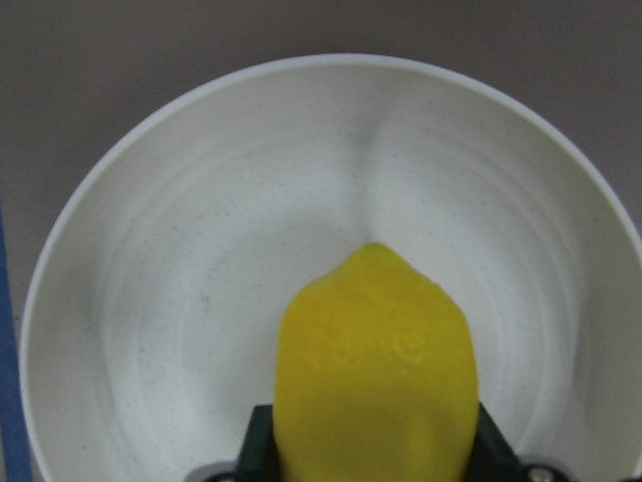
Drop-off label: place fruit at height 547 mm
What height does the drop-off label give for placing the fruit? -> The label gives a height of 547 mm.
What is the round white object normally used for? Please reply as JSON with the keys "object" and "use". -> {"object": "bowl", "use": "holding or serving food"}
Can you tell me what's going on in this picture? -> A yellow lemon is held by a dark gripper over a white bowl on a greyish-brown surface.
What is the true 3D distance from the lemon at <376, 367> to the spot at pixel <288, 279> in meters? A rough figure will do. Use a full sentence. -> A string stretched from the lemon at <376, 367> to the spot at pixel <288, 279> would measure 0.06 meters.
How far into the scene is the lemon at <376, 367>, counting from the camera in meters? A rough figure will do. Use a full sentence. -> The lemon at <376, 367> appears at a camera distance of 0.12 meters.
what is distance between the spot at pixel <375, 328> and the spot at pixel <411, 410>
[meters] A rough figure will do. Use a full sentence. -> As the crow flies, the spot at pixel <375, 328> to the spot at pixel <411, 410> is 0.02 meters.
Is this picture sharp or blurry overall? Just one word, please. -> Blurry
